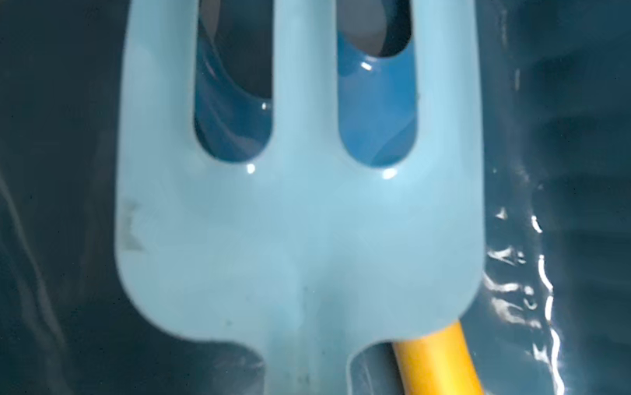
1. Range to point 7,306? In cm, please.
About 10.6 centimetres.
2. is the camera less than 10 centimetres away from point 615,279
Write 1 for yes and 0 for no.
0
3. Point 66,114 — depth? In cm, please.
About 11.0 centimetres.
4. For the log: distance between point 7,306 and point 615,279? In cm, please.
About 15.1 centimetres.
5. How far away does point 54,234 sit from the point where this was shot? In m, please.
About 0.111 metres.
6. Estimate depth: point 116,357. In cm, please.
About 11.9 centimetres.
